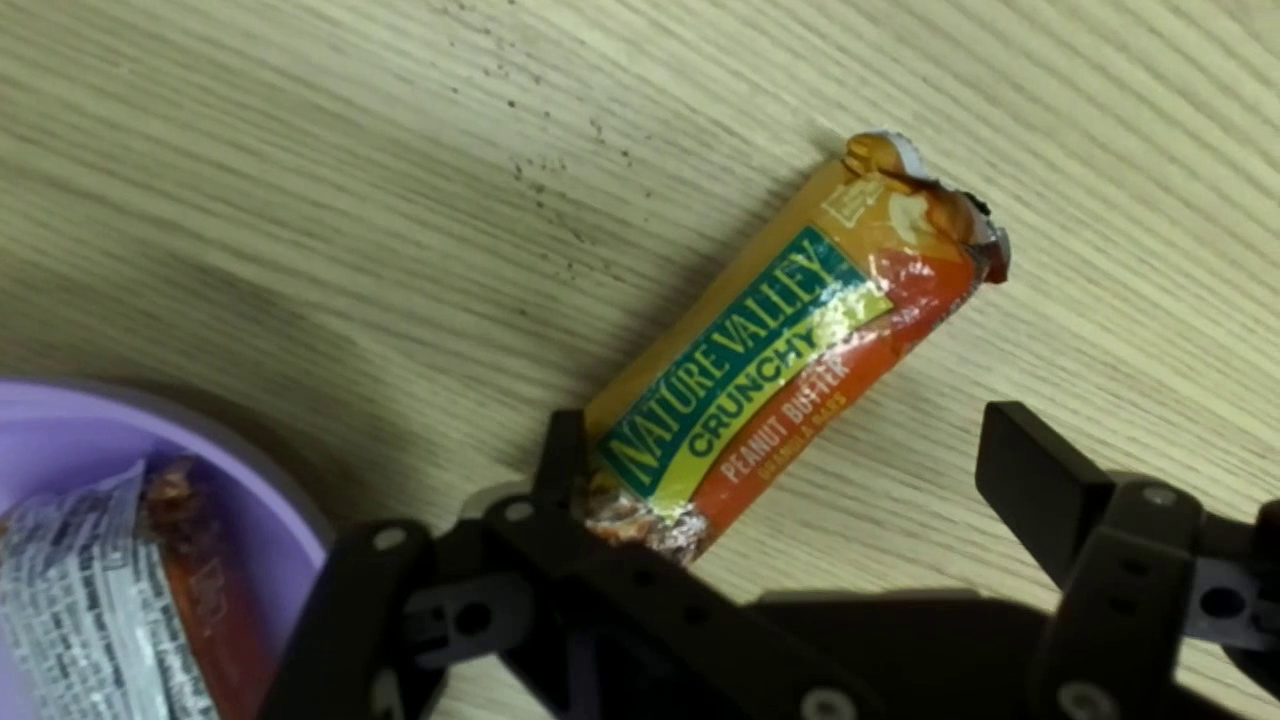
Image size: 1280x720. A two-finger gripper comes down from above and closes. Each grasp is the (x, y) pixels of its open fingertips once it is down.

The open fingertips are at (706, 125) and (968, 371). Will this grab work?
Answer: Yes

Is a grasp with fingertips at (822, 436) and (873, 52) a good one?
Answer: No

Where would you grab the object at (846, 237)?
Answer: [[694, 215], [842, 421]]

